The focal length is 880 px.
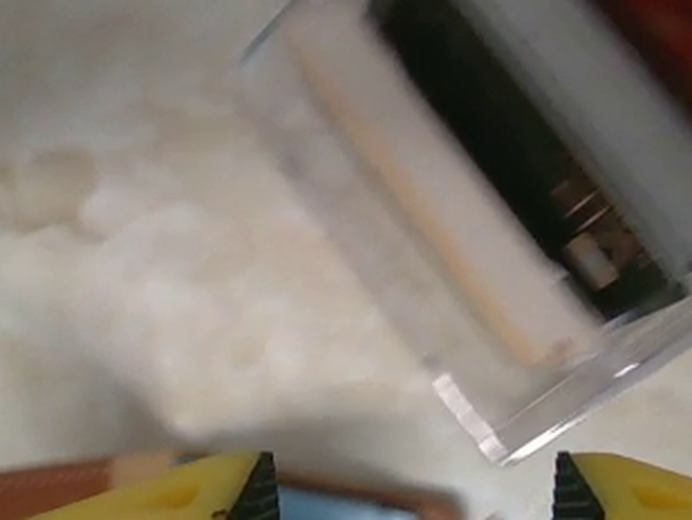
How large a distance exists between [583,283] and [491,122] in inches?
1.37

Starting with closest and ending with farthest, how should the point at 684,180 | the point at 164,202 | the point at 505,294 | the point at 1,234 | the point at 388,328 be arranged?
the point at 684,180, the point at 505,294, the point at 388,328, the point at 164,202, the point at 1,234

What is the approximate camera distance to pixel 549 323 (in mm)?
161

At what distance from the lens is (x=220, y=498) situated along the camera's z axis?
0.083 meters

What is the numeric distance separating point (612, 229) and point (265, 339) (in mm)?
120

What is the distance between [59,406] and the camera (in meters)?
0.274

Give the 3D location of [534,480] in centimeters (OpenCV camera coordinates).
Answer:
(4.7, 5.5, 22.3)

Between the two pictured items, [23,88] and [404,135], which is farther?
[23,88]

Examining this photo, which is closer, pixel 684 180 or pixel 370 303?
pixel 684 180

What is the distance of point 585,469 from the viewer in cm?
8.5

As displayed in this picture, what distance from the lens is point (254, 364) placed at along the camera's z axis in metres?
0.249

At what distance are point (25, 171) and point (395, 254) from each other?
0.119m

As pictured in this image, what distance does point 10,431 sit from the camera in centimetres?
28.1

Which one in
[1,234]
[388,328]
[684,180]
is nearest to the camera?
[684,180]

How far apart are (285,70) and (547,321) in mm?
112

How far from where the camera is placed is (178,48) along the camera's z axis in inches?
9.81

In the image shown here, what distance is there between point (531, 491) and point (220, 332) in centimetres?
9.4

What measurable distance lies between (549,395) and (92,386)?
133 mm

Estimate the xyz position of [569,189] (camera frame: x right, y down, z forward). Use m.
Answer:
(0.041, -0.013, 0.157)

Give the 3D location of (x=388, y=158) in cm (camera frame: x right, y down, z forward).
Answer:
(0.8, -2.0, 17.0)

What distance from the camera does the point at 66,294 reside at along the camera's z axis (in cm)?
27.0

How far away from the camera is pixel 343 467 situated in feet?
0.793

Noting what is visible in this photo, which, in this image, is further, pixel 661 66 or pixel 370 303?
pixel 370 303
